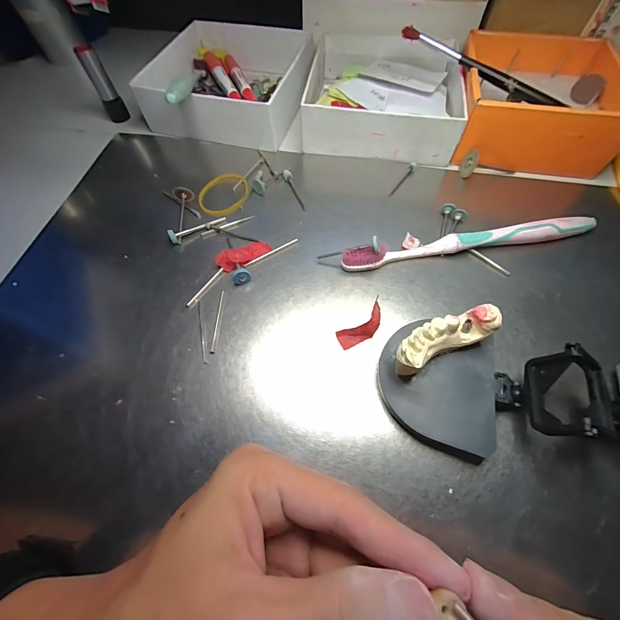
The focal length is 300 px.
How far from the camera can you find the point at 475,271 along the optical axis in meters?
0.210

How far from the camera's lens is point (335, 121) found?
0.832ft

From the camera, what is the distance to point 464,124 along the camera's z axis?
0.236 meters

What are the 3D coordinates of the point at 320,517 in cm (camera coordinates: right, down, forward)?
(0.4, 7.1, 10.3)

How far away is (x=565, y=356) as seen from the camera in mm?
148

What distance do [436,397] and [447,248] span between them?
0.105m

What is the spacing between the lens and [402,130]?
0.814 ft

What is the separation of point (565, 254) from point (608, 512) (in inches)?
6.29

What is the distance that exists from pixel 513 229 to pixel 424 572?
0.689ft

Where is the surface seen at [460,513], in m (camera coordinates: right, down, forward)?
(0.072, 0.098, 0.146)

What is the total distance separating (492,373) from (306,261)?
0.437 feet

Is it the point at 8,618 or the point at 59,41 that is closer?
the point at 8,618

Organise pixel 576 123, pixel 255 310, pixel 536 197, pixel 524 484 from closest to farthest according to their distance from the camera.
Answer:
pixel 524 484, pixel 255 310, pixel 576 123, pixel 536 197

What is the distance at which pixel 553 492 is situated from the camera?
0.149 metres

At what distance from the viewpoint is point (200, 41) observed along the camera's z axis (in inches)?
13.15

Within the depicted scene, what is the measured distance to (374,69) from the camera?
30.2cm

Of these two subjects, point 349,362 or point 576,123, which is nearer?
point 349,362

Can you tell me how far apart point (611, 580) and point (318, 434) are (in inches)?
5.60

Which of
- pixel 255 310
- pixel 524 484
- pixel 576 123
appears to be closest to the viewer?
pixel 524 484

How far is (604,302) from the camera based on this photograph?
199 mm

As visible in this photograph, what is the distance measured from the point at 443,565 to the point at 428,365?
0.093m

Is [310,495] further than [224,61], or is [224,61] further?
[224,61]

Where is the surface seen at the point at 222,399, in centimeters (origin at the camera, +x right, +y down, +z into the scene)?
(-5.0, 5.1, 17.3)
